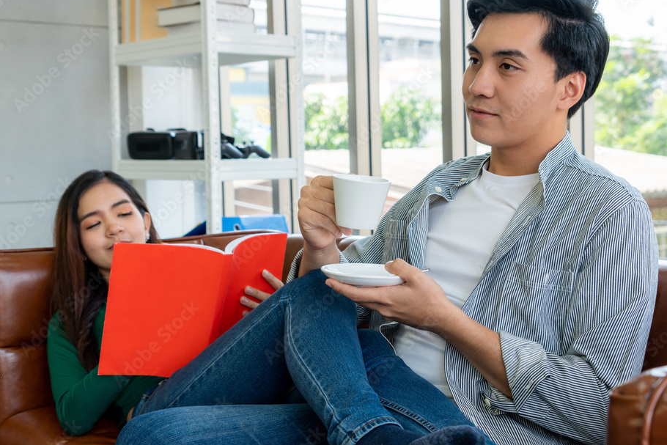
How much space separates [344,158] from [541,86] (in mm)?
1807

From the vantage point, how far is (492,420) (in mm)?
1121

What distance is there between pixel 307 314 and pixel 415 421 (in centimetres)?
26

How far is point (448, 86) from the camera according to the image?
2519 mm

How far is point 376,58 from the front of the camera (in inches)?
112

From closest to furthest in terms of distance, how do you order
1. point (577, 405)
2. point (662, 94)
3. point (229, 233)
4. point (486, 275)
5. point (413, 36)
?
point (577, 405)
point (486, 275)
point (229, 233)
point (662, 94)
point (413, 36)

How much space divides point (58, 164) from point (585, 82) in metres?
2.13

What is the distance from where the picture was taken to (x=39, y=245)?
2.61 meters

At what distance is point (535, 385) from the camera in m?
1.04

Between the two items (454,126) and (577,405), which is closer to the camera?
(577,405)

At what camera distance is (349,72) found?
2.86 metres

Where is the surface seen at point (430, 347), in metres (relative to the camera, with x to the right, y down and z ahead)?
(0.19, 0.25, 1.24)

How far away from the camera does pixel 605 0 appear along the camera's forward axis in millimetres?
2039

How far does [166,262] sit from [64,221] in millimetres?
437

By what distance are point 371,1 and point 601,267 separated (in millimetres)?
2032

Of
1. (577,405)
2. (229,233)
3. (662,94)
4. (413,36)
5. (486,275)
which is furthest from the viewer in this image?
(413,36)

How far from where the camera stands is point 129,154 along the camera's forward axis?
2623 mm

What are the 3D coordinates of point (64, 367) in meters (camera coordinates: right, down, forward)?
(-0.61, 0.33, 1.43)

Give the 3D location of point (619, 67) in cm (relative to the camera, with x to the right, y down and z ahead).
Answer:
(105, -57, 230)

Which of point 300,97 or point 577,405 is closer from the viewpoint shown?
point 577,405

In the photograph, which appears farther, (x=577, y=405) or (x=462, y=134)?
(x=462, y=134)

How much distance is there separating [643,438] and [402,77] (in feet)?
7.61

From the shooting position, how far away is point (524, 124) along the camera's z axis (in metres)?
1.26
